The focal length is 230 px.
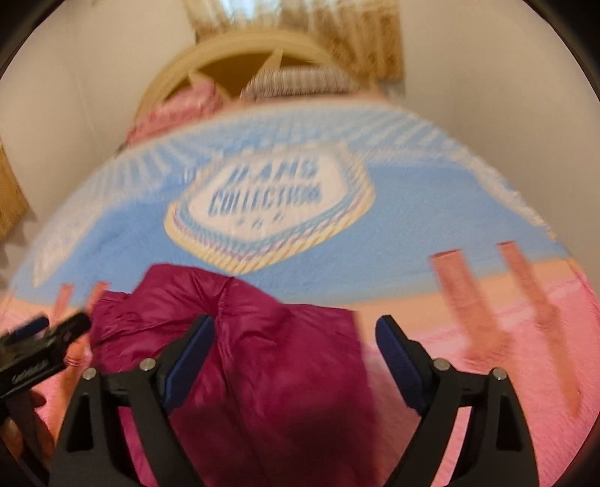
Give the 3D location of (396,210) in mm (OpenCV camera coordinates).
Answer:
(143, -63, 294)

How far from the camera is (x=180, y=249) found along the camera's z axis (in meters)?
0.29

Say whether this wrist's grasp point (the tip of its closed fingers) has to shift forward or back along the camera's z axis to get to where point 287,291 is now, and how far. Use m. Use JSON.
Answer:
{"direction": "forward", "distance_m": 0.100}

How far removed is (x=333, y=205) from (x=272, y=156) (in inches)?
8.94

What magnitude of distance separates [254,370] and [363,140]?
1.738 ft

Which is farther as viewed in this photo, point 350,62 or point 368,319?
point 350,62

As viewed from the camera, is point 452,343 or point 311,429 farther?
point 452,343

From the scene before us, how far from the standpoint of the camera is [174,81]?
1.13 metres

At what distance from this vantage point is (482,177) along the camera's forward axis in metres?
0.35

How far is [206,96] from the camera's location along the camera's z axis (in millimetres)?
1077

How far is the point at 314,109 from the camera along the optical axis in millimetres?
766

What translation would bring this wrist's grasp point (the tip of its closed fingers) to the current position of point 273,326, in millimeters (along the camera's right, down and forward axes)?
(-16, 17, 39)

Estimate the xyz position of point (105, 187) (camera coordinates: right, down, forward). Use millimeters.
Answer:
(-651, -239, 574)

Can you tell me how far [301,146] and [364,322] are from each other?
426 mm

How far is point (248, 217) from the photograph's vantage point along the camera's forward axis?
0.32 meters

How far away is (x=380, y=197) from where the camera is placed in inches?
12.53

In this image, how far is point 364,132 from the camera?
52.4cm

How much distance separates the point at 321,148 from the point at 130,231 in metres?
0.42

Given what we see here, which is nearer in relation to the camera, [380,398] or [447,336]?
[380,398]

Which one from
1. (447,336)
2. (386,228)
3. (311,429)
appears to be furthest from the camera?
(386,228)

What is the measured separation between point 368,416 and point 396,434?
0.03 meters

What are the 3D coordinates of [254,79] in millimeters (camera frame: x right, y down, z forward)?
(-225, -1016, 1028)

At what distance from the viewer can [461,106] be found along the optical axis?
1.09 meters

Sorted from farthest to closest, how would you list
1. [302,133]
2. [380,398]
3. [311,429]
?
[302,133] > [380,398] > [311,429]

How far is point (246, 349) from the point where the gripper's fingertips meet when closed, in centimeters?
5.6

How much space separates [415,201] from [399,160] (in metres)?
0.15

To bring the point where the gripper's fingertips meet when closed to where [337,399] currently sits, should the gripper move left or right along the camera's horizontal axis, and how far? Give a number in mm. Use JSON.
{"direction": "right", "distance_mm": 29}
